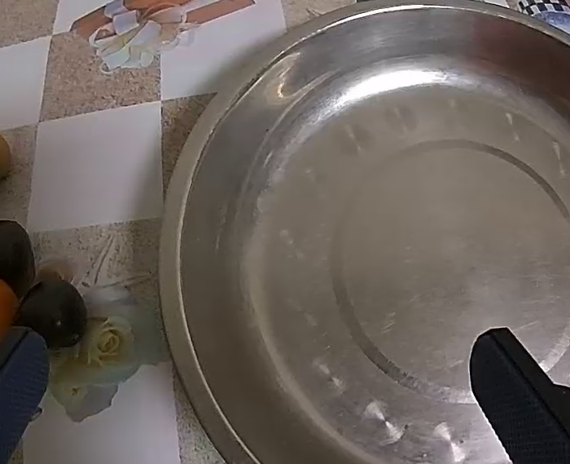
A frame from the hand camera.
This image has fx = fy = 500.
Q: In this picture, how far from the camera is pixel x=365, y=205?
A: 0.205 m
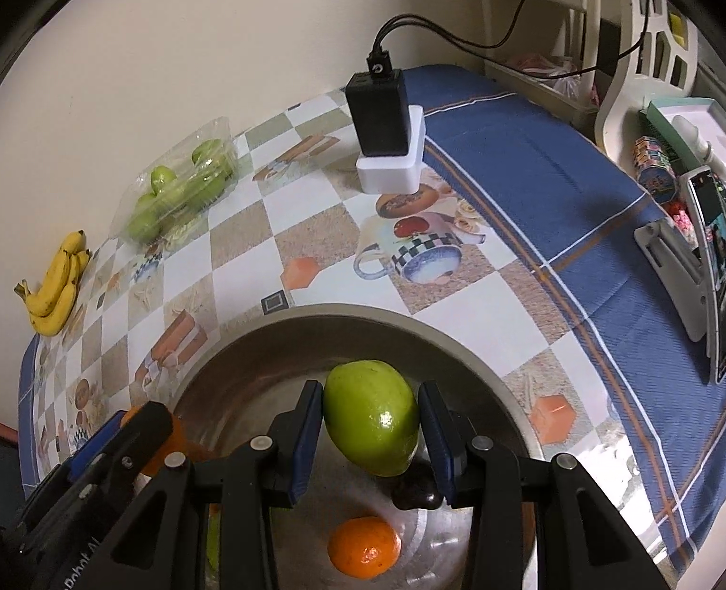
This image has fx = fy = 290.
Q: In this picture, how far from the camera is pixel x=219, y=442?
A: 0.163 m
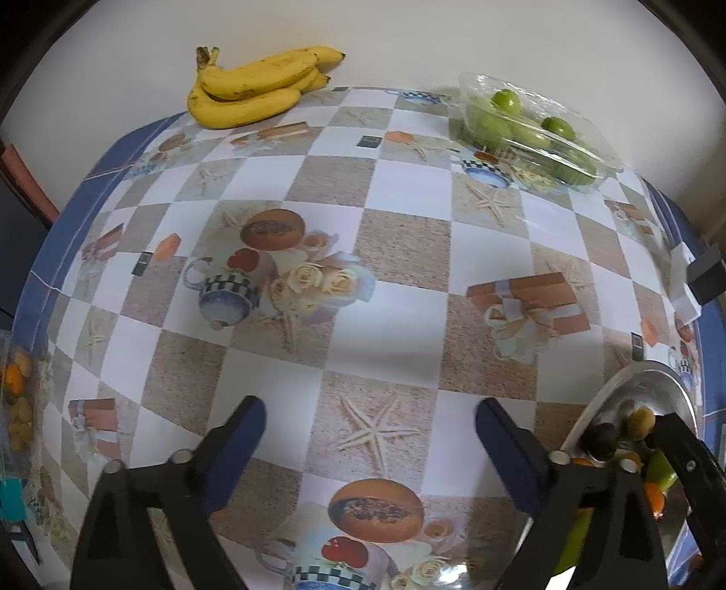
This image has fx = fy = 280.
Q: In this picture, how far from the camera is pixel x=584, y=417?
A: 0.110 m
